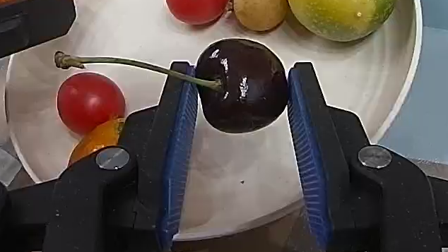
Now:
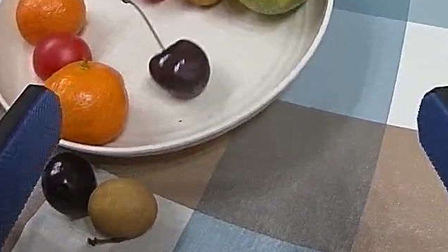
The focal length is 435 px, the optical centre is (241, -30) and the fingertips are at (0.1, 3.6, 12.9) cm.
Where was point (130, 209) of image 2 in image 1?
out of view
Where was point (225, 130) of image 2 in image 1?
[299, 200]
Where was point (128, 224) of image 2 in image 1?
out of view
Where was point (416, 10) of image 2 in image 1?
out of view
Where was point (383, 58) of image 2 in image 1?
out of view
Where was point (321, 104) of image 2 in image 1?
[409, 151]
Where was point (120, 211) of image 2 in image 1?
out of view
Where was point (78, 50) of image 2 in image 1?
[108, 96]
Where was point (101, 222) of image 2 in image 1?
out of view
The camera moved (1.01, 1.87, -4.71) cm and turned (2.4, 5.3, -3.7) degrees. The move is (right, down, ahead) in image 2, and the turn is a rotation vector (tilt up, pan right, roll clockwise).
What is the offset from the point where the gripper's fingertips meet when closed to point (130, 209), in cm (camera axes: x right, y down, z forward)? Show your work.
In image 1: out of view, so can't triangulate
Depth by eye ≈ 15.6 cm
Right of the camera ≈ -4.6 cm
Down from the camera ≈ 9.9 cm
From the fingertips = (right, down, depth) - fingertips = (-4.6, 9.9, 15.6) - (0.1, 3.6, 12.9) = (-4.7, 6.3, 2.7) cm
Between the fingers? no
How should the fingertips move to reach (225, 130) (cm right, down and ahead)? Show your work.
In image 1: (299, 200)
Lens distortion: too large to triangulate
Depth by eye ≈ 18.0 cm
Right of the camera ≈ -0.7 cm
Down from the camera ≈ 6.9 cm
From the fingertips = (right, down, depth) - fingertips = (-0.7, 6.9, 18.0) - (0.1, 3.6, 12.9) = (-0.8, 3.3, 5.1) cm
Between the fingers? no
